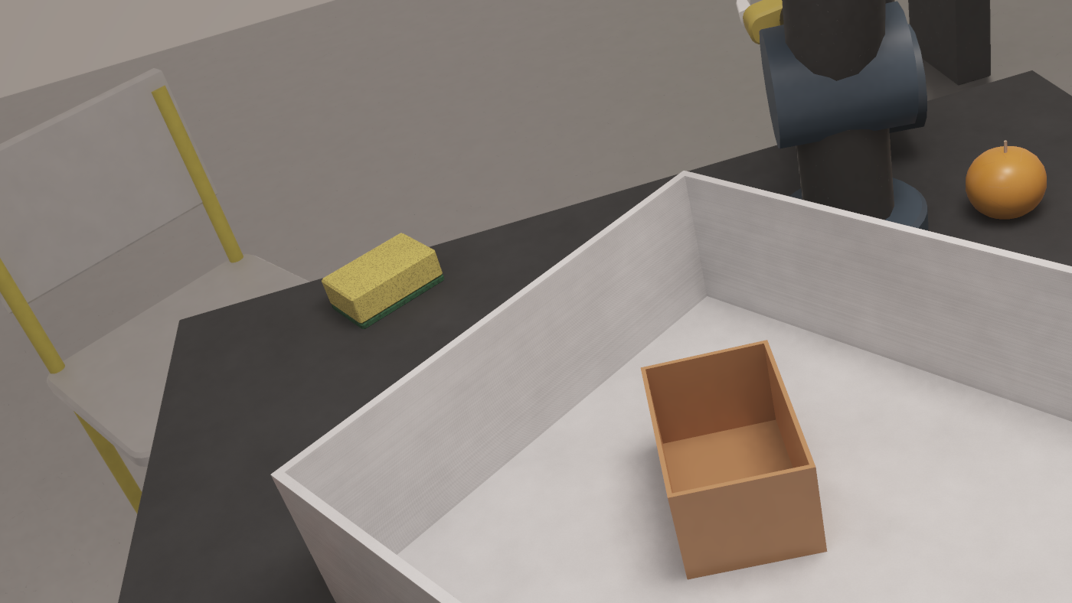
Find the depth of the sponge @ [383, 280].
Answer:
1.016 metres
How far is the bin @ [729, 441] from where the picture was taken?
Answer:
0.775 metres
what depth is the spot at pixel [711, 459] at
Answer:
0.765 metres
